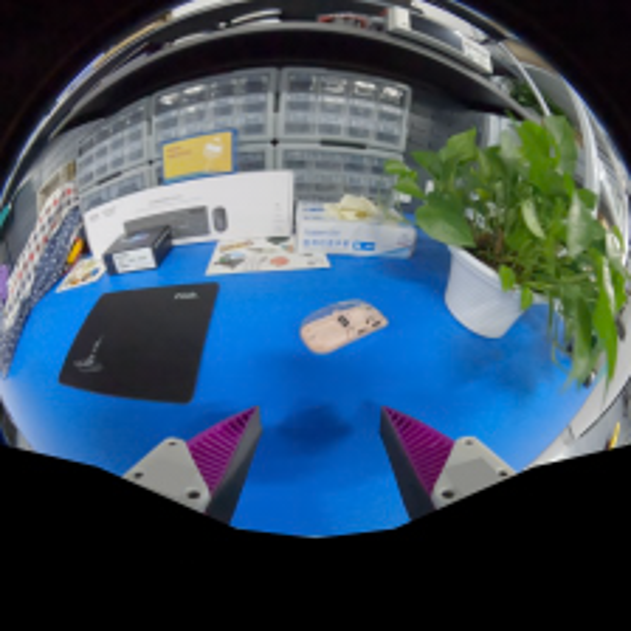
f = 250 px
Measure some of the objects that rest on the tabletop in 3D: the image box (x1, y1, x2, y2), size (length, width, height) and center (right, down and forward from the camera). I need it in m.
beige computer mouse: [301, 301, 389, 355], [0.101, 0.066, 0.017], [0.031, 0.011, 0.299] m

